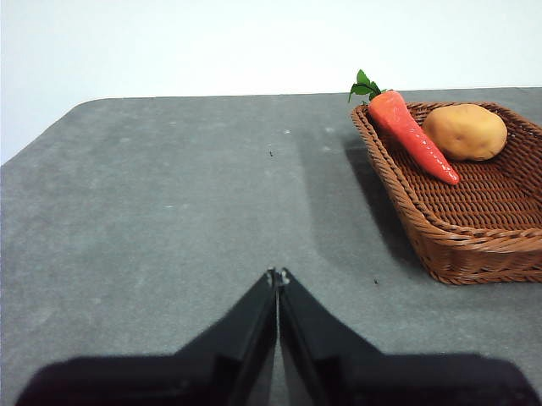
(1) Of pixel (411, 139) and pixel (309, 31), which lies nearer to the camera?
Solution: pixel (411, 139)
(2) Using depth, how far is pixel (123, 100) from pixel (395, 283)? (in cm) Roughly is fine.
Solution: 62 centimetres
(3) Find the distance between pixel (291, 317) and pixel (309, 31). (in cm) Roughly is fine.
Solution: 69 centimetres
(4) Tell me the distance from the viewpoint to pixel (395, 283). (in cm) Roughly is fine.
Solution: 30 centimetres
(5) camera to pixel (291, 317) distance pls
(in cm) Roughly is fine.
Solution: 9 centimetres
